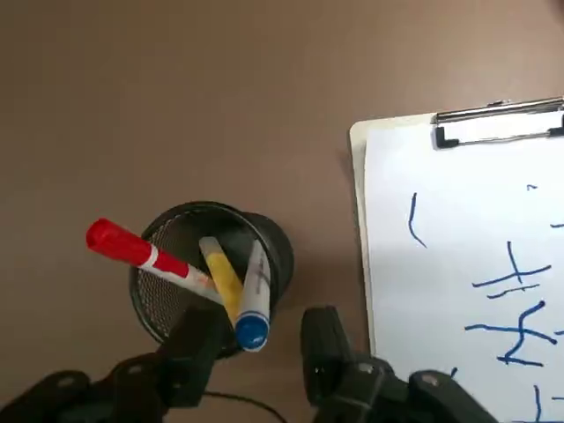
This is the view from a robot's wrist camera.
the clipboard at 358,145 distance from viewpoint	27.4 cm.
sensor-to-blue pen at 256,295 distance	17.7 cm.
the spot at pixel 48,199 or the spot at pixel 474,334 farther away	The spot at pixel 48,199.
depth reading for the spot at pixel 181,284	22.1 cm.
